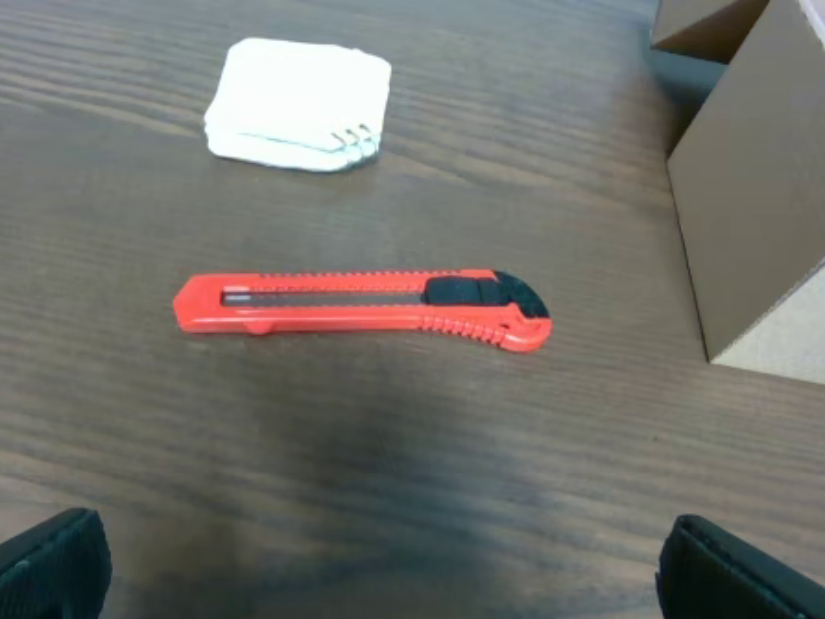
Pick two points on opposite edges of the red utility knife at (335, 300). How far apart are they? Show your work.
True size ≈ 14.4 cm
Edges: (180, 292), (547, 313)
Size in the image = √((547 − 180)² + (313 − 292)²) = 368 px
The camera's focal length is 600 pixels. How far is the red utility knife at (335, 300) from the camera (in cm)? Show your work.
Distance = focal length × true size / size in the image = 600 × 14.4 / 368 = 23.5 cm
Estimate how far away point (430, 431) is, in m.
0.219
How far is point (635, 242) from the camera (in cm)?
29.0
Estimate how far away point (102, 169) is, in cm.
26.8
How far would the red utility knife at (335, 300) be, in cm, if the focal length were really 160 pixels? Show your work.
Distance = focal length × true size / size in the image = 160 × 14.4 / 368 = 6.3 cm
